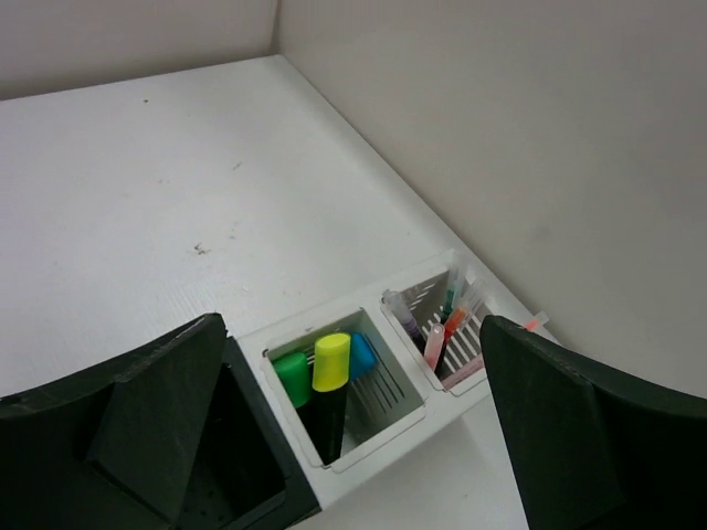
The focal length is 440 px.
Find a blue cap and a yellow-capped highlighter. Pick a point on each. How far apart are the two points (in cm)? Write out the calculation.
Blue cap: at (361, 361), depth ≈ 29.7 cm
Yellow-capped highlighter: at (333, 348), depth ≈ 27.2 cm
Gap across the image ≈ 2.3 cm
Depth gap = 29.7 − 27.2 = 2.5 cm
Straight-line distance = √(gap across the image² + depth gap²) = √(2.3² + 2.5²) = 3.4 cm
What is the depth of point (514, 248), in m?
0.50
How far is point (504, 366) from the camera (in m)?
0.12
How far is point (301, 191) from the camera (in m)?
0.53
